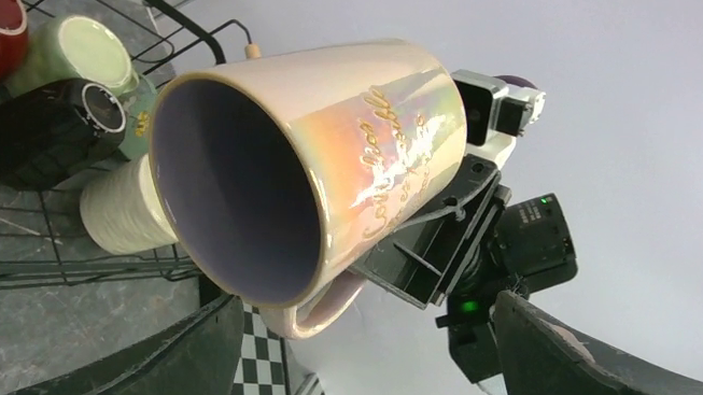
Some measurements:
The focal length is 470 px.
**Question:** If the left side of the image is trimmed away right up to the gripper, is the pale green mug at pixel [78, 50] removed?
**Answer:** yes

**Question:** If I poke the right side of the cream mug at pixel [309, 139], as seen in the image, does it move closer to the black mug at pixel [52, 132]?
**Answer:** yes

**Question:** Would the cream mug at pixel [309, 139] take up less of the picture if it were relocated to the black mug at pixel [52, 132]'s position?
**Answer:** yes

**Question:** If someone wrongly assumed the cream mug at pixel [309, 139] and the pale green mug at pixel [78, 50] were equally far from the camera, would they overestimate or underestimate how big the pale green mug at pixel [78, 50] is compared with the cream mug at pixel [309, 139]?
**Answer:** underestimate

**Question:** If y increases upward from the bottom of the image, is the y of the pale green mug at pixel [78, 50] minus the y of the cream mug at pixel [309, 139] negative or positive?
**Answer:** positive

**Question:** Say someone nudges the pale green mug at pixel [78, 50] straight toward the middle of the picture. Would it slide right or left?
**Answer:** right

